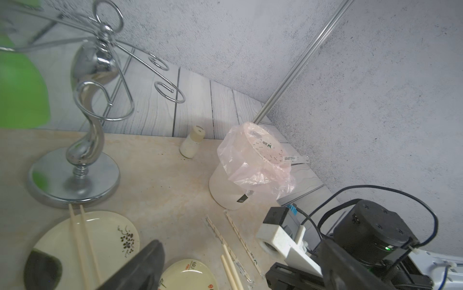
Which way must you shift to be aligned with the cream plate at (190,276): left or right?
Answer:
Left.
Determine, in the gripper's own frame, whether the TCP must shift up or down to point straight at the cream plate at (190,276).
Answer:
Down.
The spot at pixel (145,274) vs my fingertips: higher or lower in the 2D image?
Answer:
Lower.
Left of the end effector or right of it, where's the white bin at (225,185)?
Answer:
Left.
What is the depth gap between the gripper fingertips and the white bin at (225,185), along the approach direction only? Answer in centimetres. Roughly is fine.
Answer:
About 35 cm.
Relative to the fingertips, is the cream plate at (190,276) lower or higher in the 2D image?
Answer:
Lower.
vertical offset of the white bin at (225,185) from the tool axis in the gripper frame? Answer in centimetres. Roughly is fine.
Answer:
Down: 23 cm.
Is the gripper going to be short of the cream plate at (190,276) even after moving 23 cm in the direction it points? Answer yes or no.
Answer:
No.
